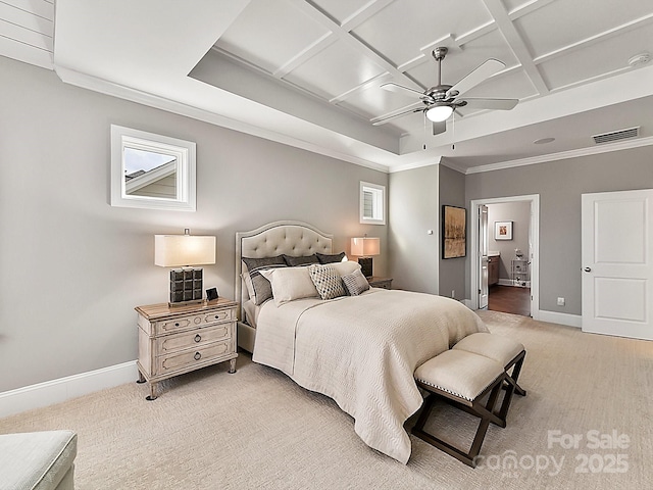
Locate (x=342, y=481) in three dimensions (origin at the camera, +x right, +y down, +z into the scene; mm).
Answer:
(88, 1316, 1741)

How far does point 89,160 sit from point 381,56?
276 cm

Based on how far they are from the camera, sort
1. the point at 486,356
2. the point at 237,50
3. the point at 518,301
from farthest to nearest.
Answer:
1. the point at 518,301
2. the point at 237,50
3. the point at 486,356

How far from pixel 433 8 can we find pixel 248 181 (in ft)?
8.25

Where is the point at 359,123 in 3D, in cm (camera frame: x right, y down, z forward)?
(46, -170, 435)

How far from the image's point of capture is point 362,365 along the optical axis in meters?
2.17

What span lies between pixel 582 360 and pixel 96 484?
445 cm

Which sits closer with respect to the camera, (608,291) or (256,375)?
(256,375)

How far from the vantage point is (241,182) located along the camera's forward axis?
377 centimetres

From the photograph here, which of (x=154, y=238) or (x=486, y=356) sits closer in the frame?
(x=486, y=356)

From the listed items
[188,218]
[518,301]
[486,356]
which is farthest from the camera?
[518,301]

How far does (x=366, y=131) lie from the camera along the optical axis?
446 centimetres

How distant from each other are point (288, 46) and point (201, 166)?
5.02 feet

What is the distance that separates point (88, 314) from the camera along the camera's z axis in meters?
2.74

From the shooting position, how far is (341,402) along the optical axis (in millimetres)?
2318

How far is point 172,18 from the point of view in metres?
2.01

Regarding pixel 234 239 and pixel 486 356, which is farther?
pixel 234 239

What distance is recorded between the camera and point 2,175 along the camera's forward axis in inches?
93.0

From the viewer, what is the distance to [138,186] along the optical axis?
3.10m

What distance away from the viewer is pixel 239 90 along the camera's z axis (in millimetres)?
3039

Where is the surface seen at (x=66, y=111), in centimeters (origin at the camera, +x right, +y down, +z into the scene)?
(-218, -112, 262)

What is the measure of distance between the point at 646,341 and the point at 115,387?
6.27m

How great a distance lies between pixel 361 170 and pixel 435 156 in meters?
1.22
